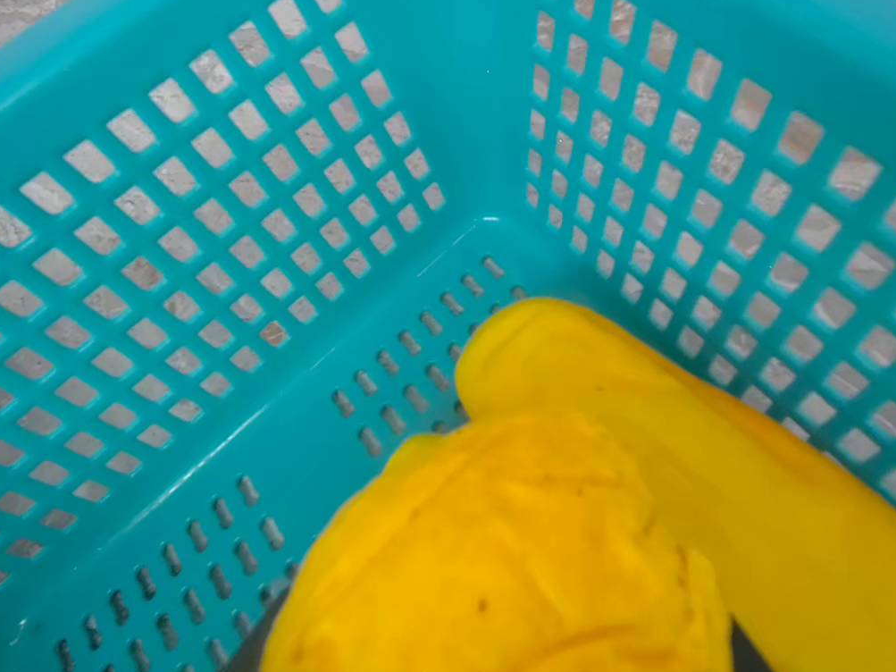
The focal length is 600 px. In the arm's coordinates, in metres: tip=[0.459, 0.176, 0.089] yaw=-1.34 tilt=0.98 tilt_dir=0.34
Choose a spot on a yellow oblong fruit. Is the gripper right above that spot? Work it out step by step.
Yellow oblong fruit: at (888, 644)
Going straight down, the gripper lands at: (495, 623)
Error right in the picture ≈ 0.068 m
Error up in the picture ≈ -0.003 m
Picture right, in the arm's axes = (cos(yaw), sin(yaw)) = (cos(-1.34), sin(-1.34)) = (0.229, -0.973)
Picture up, in the arm's axes = (-sin(yaw), cos(yaw)) = (0.973, 0.229)
Move = error right · picture right + error up · picture up = 0.068 · (0.229, -0.973) + (-0.003) · (0.973, 0.229) = (0.013, -0.067) m
New position = tip + move = (0.459, 0.176) + (0.013, -0.067) = (0.472, 0.109) m
Distance to move = √(0.013² + (-0.067)²) = 0.068 m
Lined up (within 0.02 m)? 0.068 ≥ 0.02, so no
